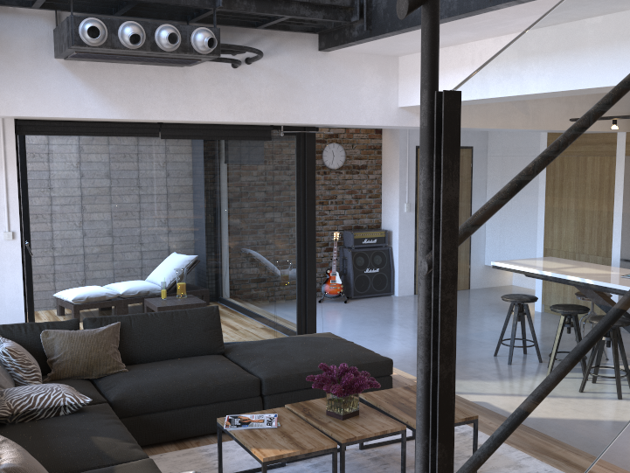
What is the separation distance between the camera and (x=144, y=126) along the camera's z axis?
21.2ft

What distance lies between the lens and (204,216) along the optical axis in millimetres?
7177

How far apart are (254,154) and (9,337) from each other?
2920 millimetres

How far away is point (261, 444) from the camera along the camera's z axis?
12.6 ft

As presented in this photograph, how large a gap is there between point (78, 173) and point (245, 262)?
5.46ft

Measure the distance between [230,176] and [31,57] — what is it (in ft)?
6.85

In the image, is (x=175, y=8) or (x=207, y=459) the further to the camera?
(x=175, y=8)

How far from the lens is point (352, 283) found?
1070cm

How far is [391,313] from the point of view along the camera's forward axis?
9.79m

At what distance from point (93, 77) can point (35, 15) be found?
1.82 feet

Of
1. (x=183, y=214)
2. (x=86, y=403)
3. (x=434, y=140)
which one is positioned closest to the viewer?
(x=434, y=140)

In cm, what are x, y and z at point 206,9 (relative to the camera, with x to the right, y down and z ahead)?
(-77, -163, 567)

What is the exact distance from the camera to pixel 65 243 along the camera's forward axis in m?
7.00

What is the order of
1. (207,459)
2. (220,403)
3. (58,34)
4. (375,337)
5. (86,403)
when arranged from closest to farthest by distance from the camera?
(86,403) < (207,459) < (220,403) < (58,34) < (375,337)

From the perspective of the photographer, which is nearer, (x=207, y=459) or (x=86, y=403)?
(x=86, y=403)

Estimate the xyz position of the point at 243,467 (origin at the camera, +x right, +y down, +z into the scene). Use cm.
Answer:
(-41, 132, 444)

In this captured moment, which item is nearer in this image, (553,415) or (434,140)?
(434,140)

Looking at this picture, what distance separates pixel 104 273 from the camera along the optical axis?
279 inches

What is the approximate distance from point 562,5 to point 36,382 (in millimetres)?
4261

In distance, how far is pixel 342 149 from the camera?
10.8 m

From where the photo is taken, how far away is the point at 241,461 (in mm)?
4532

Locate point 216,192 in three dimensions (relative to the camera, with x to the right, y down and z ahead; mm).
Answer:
(-900, -398, 7175)

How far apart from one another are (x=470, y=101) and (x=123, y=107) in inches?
208
